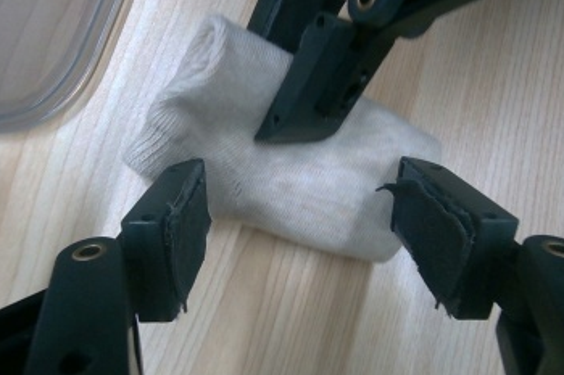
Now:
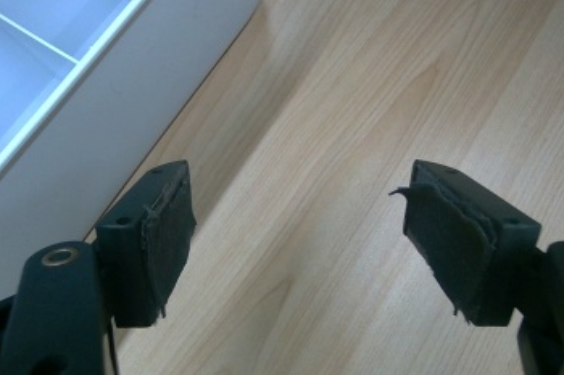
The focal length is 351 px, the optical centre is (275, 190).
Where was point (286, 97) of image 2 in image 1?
hidden
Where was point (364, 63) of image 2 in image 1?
hidden
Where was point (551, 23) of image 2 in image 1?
[429, 87]
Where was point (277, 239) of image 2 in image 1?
out of view
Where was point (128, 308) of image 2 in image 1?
on the gripper
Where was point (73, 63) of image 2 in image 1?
out of view
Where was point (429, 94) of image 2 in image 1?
[274, 262]
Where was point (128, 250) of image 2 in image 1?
on the gripper
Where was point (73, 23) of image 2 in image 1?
out of view
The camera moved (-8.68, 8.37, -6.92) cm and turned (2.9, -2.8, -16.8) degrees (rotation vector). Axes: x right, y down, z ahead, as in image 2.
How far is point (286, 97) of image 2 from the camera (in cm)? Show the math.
Same point in image 1: hidden, so can't triangulate
Estimated depth ≈ 19.1 cm
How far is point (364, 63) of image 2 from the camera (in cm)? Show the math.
Same point in image 1: hidden, so can't triangulate
Estimated depth ≈ 19.6 cm
